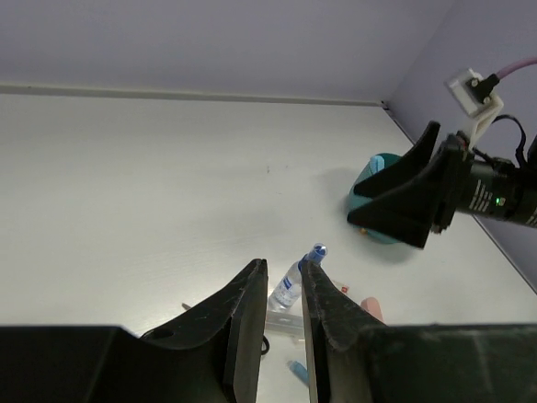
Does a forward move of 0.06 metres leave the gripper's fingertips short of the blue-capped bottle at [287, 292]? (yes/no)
yes
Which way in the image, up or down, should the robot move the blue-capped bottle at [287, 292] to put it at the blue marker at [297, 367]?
down
